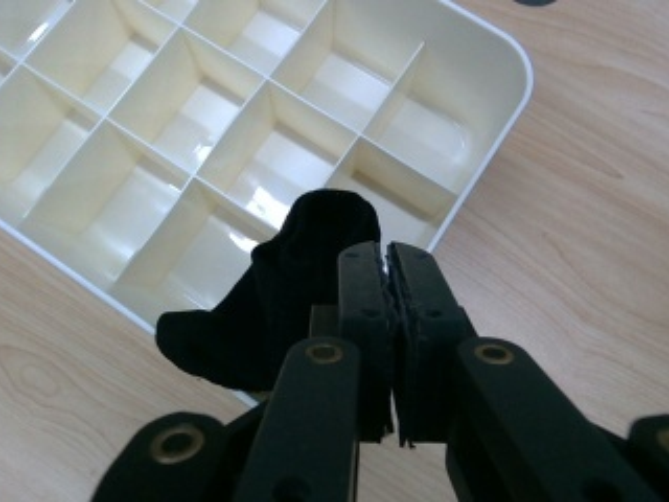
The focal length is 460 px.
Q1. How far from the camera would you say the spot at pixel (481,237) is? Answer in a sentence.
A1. I'd estimate 26.8 cm.

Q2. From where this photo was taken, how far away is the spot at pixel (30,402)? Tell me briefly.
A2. Roughly 25.6 cm.

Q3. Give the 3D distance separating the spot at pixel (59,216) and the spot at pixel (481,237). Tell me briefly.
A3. approx 23.6 cm

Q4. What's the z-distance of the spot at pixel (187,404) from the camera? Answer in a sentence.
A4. It's roughly 25.5 cm from the lens.

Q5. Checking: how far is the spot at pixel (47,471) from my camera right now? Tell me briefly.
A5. Roughly 24.9 cm from the viewpoint.

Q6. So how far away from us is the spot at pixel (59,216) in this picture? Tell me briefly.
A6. Estimated at 24.4 cm.

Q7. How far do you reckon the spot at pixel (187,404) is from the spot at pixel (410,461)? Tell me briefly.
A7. Estimated: 12.7 cm.

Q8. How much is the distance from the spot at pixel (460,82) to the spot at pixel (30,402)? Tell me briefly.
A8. approx 29.9 cm

